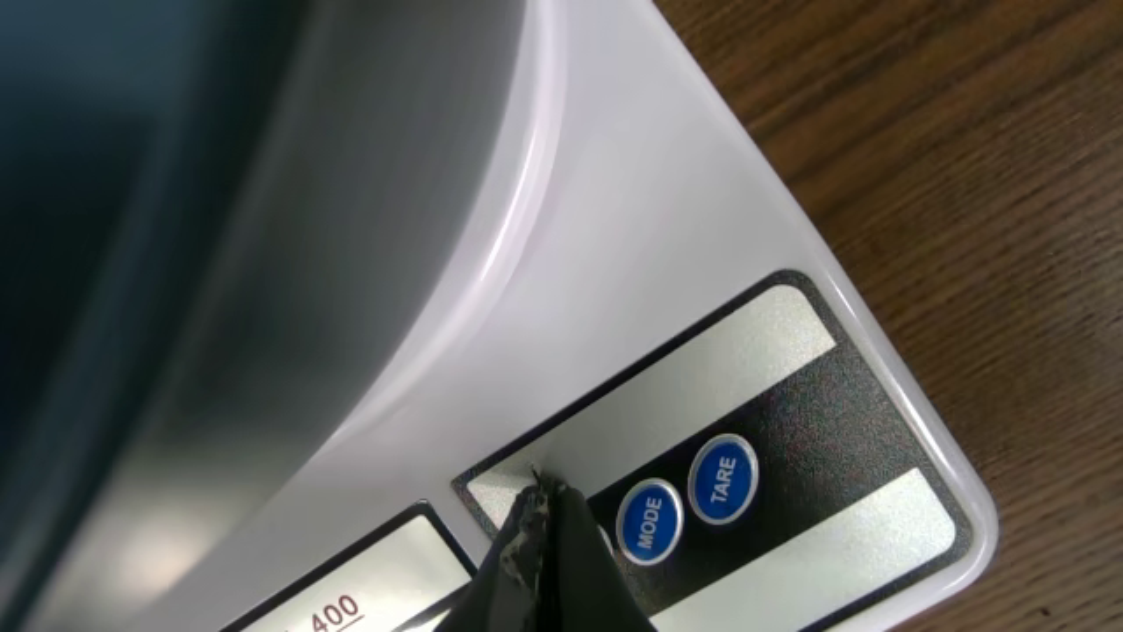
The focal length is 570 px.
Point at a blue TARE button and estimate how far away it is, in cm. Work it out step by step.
Position in the image: (723, 471)
Endpoints: (722, 434), (722, 524)
Apparent size = 524 - 434 = 90 px
Real size ≈ 1.5 cm
Depth = focal length · real size / apparent size = 570 · 1.5 / 90 = 9.5 cm
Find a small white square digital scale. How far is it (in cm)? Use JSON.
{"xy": [669, 367], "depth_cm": 9.3}
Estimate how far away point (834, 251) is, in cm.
10.8
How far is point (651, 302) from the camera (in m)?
0.093
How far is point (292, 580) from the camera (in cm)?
10.5
